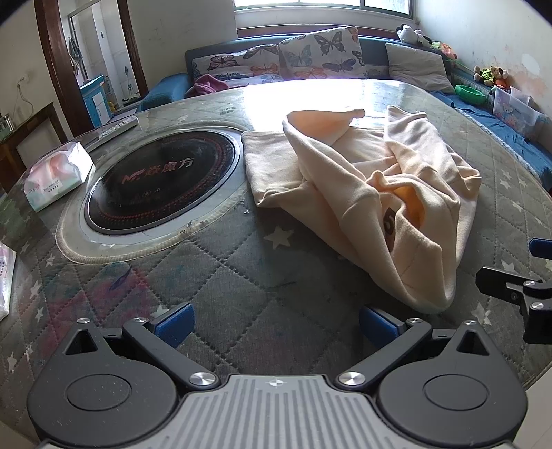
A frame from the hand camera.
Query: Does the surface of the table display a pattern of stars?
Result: Yes, it does.
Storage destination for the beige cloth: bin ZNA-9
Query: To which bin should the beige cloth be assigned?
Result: The beige cloth should be assigned to bin ZNA-9.
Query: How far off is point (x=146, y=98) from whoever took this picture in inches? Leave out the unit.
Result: 41.0
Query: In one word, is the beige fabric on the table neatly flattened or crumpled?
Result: Crumpled
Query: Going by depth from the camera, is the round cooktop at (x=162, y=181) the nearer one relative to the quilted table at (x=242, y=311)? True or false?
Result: False
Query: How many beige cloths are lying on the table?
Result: There is one beige cloth on the table.
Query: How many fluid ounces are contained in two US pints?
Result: Two US pints contain 32 US fluid ounces.
